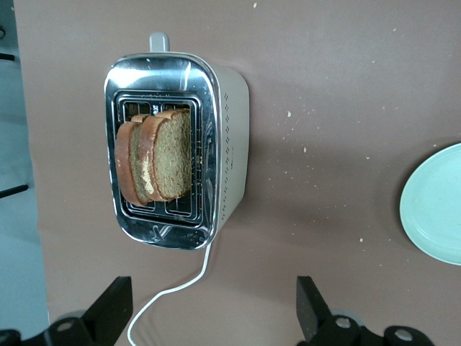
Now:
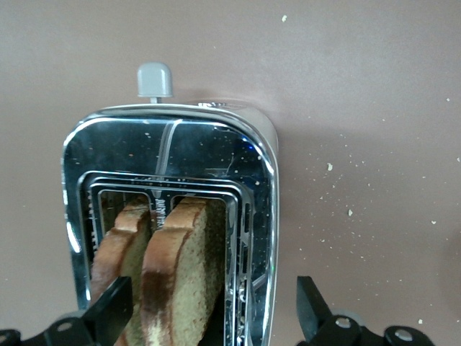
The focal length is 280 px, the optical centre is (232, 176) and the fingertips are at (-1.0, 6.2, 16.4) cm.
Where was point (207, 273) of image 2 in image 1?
[182, 157]
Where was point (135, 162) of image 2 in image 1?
[143, 83]
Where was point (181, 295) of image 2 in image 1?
[161, 151]
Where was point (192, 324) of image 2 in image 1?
[170, 179]
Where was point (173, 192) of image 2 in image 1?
[162, 101]
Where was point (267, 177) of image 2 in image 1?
[210, 89]
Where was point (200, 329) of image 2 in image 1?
[177, 190]
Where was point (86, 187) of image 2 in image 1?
[117, 101]
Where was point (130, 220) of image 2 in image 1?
[138, 117]
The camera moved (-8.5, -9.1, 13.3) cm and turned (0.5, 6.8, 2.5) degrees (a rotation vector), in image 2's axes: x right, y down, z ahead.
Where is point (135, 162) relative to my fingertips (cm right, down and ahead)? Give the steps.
Same point in image 1: (143, 83)
Lens distortion: small
Without the rotation = (143, 83) rotated by (-0.5, -6.8, -2.5) degrees = (101, 86)
Disparity in y = 86 - 162 = -76 px
Pixels from centre = 86 - 176 = -90 px
Depth = (focal length × move down - pixels from centre × move ahead) / disparity = (280 × (-9.1) - (-90) × 13.3) / (-76) = (-2548 - (-1197)) / (-76) = -1351 / (-76) = 17.8 cm
Right of the camera = (x - centre x) × depth / focal length = (135 - 232) × 17.8 / 280 = -6.2 cm
Down from the camera = (y - centre y) × depth / focal length = (162 - 176) × 17.8 / 280 = -0.9 cm
From the fingertips = (right, down, depth) - fingertips = (-6.2, -0.9, 17.8) - (-1.0, 6.2, 16.4) = (-5.2, -7.1, 1.4) cm
Between the fingers? no
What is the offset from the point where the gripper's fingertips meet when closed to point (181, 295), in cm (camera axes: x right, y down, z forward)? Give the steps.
Same point in image 1: (161, 151)
Lens distortion: small
Without the rotation = (161, 151) rotated by (-0.5, -6.8, -2.5) degrees = (123, 157)
Disparity in y = 157 - 295 = -138 px
Pixels from centre = 157 - 176 = -19 px
Depth = (focal length × move down - pixels from centre × move ahead) / disparity = (280 × (-9.1) - (-19) × 13.3) / (-138) = (-2548 - (-252.7)) / (-138) = -2295.3 / (-138) = 16.6 cm
Right of the camera = (x - centre x) × depth / focal length = (181 - 232) × 16.6 / 280 = -3.0 cm
Down from the camera = (y - centre y) × depth / focal length = (295 - 176) × 16.6 / 280 = 7.1 cm
From the fingertips = (right, down, depth) - fingertips = (-3.0, 7.1, 16.6) - (-1.0, 6.2, 16.4) = (-2.0, 0.9, 0.2) cm
Between the fingers? maybe
